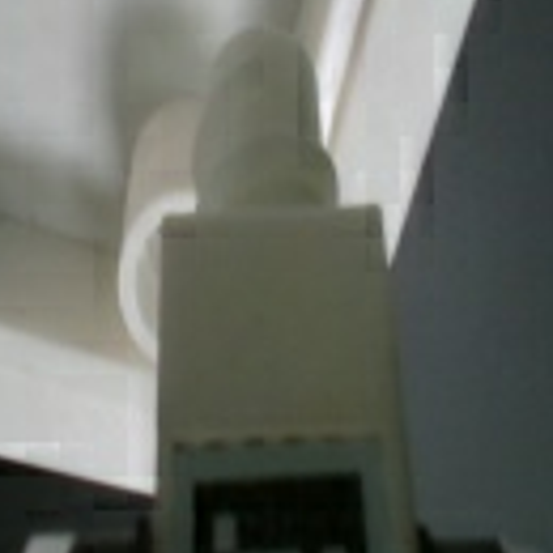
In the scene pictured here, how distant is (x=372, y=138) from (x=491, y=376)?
0.300 ft

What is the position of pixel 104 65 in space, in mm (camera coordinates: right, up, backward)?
(-42, 29, -161)

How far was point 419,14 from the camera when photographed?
14.4 cm

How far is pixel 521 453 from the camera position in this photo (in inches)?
9.38

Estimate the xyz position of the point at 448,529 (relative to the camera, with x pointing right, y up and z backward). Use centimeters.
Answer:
(6.2, -5.1, -24.9)

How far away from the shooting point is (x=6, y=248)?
0.553 feet

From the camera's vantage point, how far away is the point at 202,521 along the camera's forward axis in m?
0.075

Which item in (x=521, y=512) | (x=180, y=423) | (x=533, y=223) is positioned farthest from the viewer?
(x=521, y=512)

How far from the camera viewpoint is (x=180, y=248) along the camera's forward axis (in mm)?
85

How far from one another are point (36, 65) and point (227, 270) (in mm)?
96

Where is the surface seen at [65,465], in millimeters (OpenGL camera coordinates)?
(-54, -27, -171)

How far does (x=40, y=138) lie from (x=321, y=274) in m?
0.106

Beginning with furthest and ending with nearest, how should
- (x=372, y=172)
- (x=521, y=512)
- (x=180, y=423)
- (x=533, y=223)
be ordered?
(x=521, y=512)
(x=533, y=223)
(x=372, y=172)
(x=180, y=423)

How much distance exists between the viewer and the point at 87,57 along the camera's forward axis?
0.524 ft

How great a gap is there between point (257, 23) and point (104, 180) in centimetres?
4.7

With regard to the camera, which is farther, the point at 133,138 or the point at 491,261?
the point at 491,261

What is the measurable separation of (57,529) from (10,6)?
111 mm

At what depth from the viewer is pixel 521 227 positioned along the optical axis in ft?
0.665

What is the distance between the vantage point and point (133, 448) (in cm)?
17.4

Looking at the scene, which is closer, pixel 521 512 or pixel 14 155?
pixel 14 155

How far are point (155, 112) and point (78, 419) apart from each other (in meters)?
0.048

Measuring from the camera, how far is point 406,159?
15.7 cm
